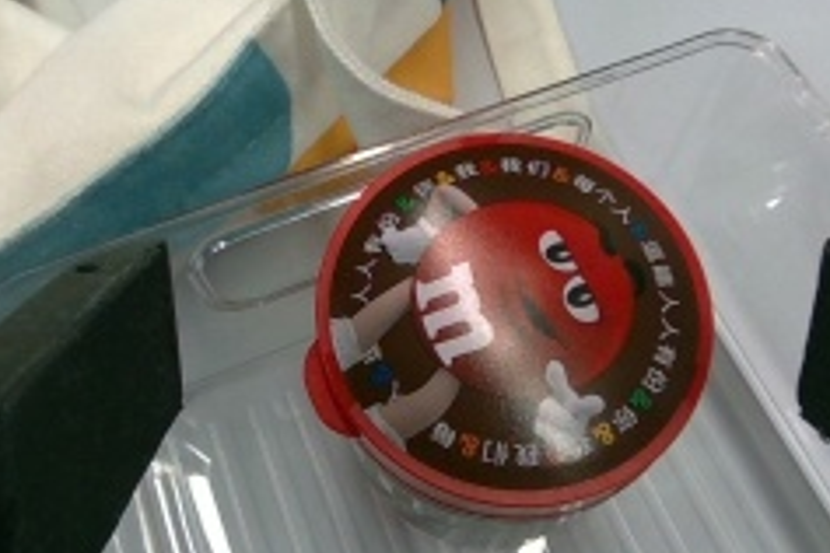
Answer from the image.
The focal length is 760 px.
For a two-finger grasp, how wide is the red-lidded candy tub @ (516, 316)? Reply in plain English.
Roughly 6.3 cm.
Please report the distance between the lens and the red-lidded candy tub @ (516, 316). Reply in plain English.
Maybe 11.9 cm.
